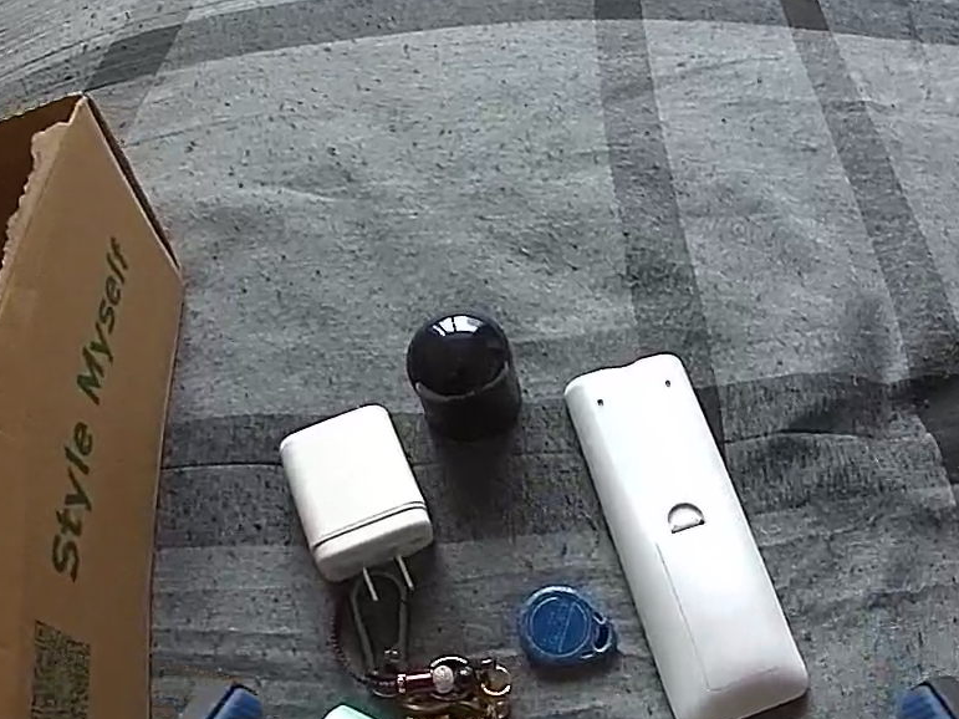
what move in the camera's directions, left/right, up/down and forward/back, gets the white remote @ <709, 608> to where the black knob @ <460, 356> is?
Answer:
Left 8.2cm; up 8.3cm; forward 1.5cm.
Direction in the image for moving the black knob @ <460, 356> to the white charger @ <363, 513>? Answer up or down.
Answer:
Down.
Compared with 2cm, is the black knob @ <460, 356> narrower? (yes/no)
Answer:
No.
